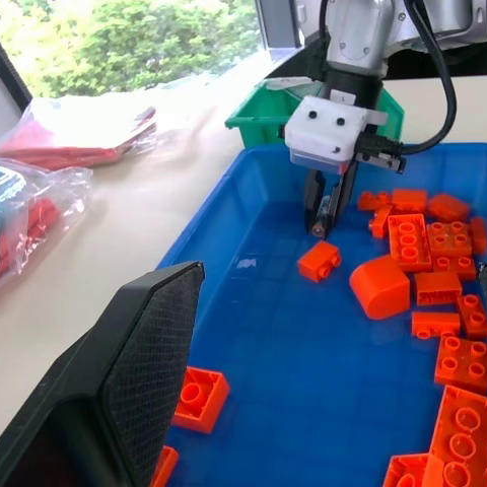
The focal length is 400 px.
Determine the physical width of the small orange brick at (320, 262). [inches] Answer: 1.3 inches wide.
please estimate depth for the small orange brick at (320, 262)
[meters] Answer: It's roughly 0.310 meters from the lens.
